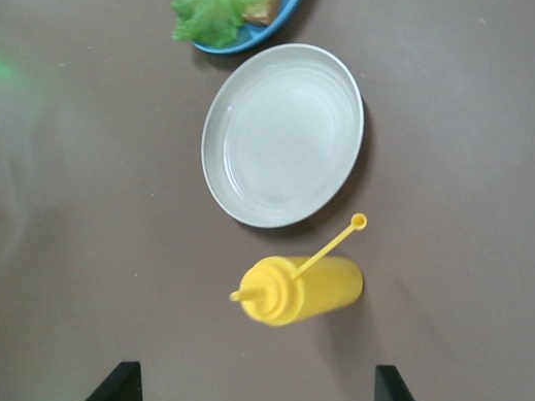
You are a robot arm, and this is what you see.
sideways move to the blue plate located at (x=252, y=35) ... Left by 1.1 in.
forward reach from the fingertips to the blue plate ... 13.6 in.
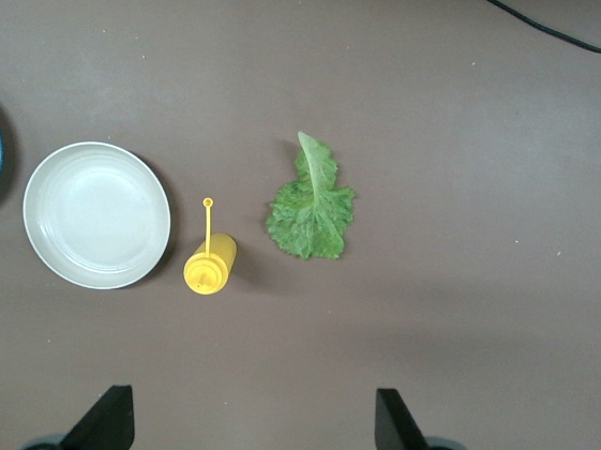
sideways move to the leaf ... Right by 1.9 in.
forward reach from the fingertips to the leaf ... 15.9 in.
